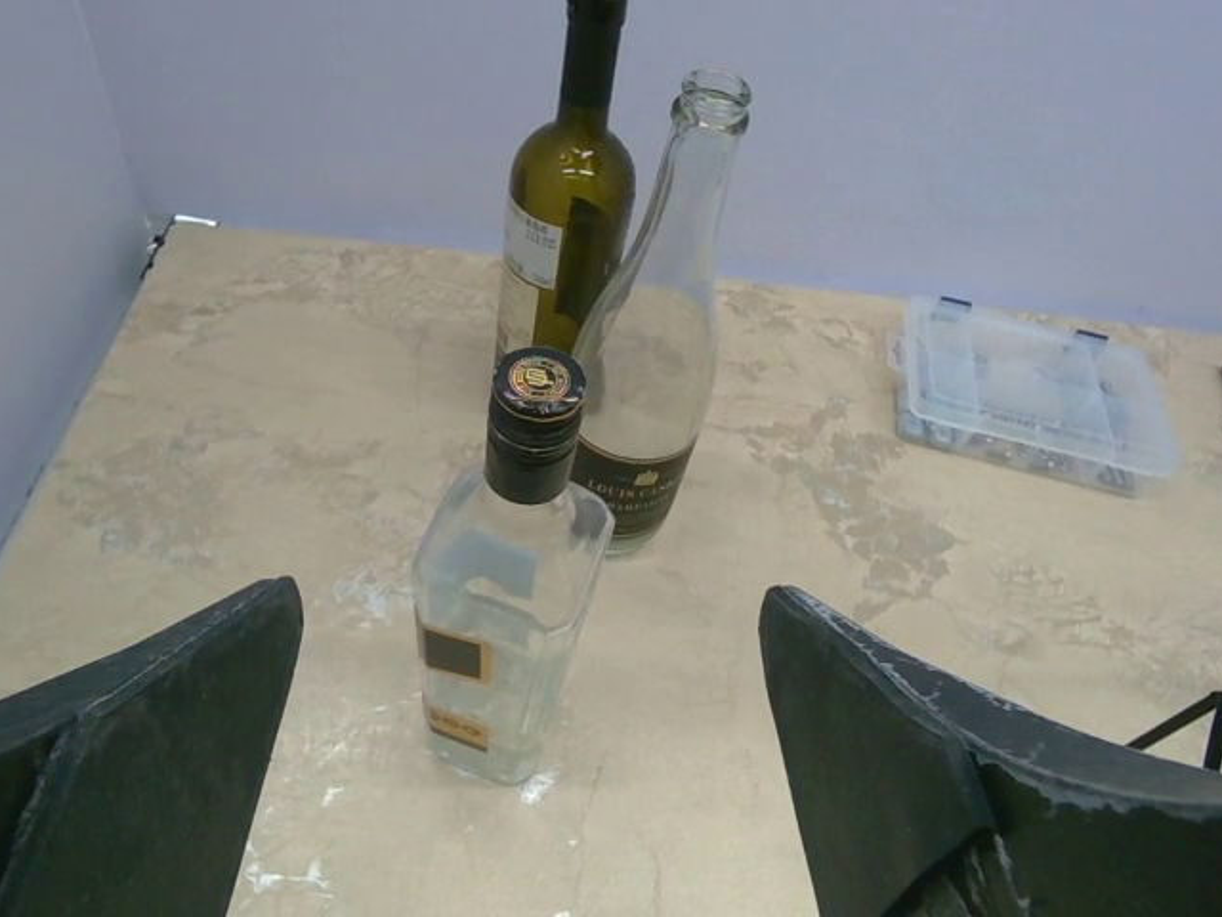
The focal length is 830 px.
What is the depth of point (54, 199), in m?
0.573
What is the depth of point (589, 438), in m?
0.458
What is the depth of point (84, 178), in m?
0.611
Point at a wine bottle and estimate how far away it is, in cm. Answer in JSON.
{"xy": [568, 218], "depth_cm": 46.6}
